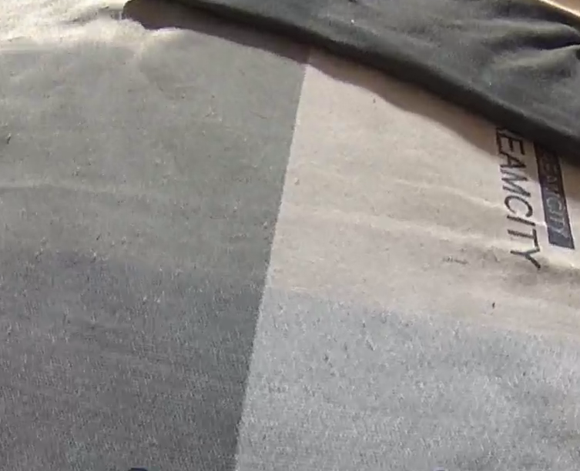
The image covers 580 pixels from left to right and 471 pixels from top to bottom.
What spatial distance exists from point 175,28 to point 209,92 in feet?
0.207

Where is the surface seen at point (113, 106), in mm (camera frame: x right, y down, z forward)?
(-85, -66, 269)

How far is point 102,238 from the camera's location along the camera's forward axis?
225mm

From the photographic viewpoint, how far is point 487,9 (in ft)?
1.077

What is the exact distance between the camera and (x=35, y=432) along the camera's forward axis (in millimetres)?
181

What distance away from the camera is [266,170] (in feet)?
0.807

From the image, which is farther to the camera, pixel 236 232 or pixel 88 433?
pixel 236 232

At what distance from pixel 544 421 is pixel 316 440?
86mm

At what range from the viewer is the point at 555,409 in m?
0.192

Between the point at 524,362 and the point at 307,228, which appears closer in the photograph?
the point at 524,362

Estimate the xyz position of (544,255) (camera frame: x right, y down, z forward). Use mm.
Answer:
(109, 5, 231)

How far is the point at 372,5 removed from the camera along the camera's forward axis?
0.322 metres

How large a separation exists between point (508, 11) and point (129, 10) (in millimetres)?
229

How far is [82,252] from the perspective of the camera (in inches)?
8.71

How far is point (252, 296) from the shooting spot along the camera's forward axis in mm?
212

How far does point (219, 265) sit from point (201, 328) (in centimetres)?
2.7

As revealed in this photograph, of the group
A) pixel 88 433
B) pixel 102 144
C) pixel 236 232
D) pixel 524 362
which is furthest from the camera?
pixel 102 144

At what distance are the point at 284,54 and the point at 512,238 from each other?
148 mm

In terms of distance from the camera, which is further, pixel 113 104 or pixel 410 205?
pixel 113 104

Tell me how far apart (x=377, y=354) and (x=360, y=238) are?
0.050 metres

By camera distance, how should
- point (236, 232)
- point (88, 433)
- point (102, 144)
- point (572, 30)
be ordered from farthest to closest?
1. point (572, 30)
2. point (102, 144)
3. point (236, 232)
4. point (88, 433)

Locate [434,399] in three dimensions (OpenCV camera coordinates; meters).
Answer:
(0.051, 0.057, 0.193)

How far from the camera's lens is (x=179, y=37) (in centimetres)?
30.0
